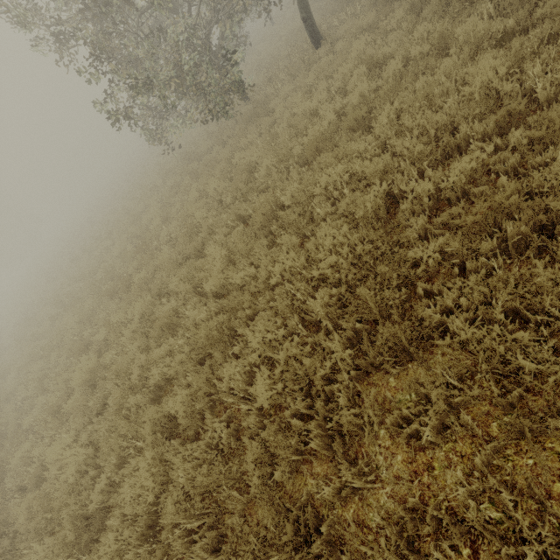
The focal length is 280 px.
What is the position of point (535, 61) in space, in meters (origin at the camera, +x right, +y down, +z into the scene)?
(3.86, -3.30, 4.23)

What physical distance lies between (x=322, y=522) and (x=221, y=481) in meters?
1.19

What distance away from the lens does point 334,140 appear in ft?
20.6

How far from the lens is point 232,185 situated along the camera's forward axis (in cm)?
776

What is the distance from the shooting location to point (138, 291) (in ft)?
25.6

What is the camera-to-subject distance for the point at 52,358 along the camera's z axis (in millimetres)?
9922

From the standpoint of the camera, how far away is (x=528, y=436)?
204 cm

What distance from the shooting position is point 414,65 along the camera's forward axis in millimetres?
5711

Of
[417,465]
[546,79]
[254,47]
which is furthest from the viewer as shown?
[254,47]

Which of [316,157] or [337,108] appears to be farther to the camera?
[337,108]

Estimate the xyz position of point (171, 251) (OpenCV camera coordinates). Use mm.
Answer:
(-3444, -899, 8852)

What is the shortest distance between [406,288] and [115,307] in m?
8.98

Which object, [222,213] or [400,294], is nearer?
[400,294]

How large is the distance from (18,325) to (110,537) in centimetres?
2001

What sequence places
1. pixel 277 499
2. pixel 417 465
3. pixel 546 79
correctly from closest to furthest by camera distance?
pixel 417 465, pixel 277 499, pixel 546 79

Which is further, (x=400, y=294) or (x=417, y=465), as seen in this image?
(x=400, y=294)

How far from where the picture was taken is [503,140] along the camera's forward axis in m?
3.69

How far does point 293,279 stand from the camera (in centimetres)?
463

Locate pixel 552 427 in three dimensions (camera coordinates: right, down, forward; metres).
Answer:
(1.90, 1.03, 1.95)

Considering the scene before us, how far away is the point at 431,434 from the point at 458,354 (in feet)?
2.89

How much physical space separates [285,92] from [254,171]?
4.36 m

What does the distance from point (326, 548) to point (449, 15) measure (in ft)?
31.5

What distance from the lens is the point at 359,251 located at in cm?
348
